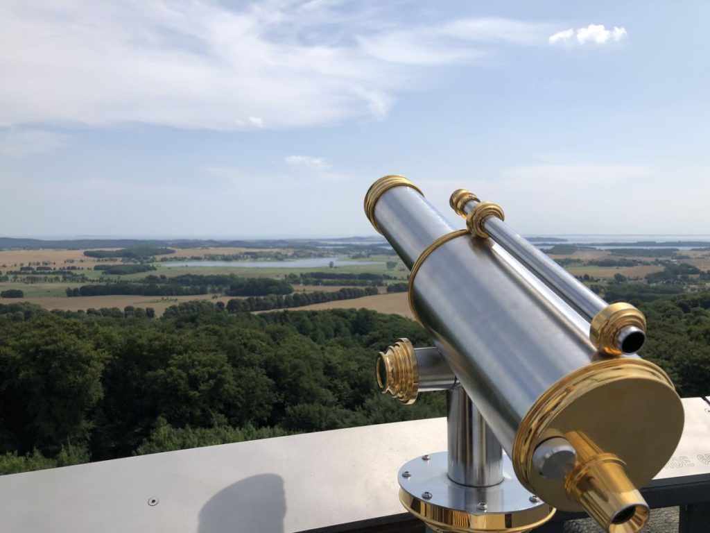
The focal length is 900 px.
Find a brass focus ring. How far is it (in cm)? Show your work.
Location: (566, 400)
Endpoints: (512, 448), (642, 359)
Size in the image = √((642 − 512)² + (448 − 359)²) = 158 px
Actual size ≈ 13.7 cm
Distance from the camera = focal length × actual size ÷ size in the image = 900 × 13.7 ÷ 158 = 78.0 cm
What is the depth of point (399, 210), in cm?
128.1
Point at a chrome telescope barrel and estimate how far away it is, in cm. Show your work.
Location: (575, 293)
Endpoints: (453, 193), (641, 347)
Size in the image = √((641 − 453)² + (347 − 193)²) = 243 px
Actual size ≈ 24.7 cm
Distance from the camera = focal length × actual size ÷ size in the image = 900 × 24.7 ÷ 243 = 91.5 cm
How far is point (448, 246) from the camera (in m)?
1.091
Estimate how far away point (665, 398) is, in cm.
79.6
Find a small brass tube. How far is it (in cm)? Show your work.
Location: (412, 371)
Endpoints: (375, 368), (455, 376)
Size in the image = √((455 − 375)² + (376 − 368)²) = 80 px
Actual size ≈ 9.8 cm
Distance from the camera = focal length × actual size ÷ size in the image = 900 × 9.8 ÷ 80 = 110.2 cm
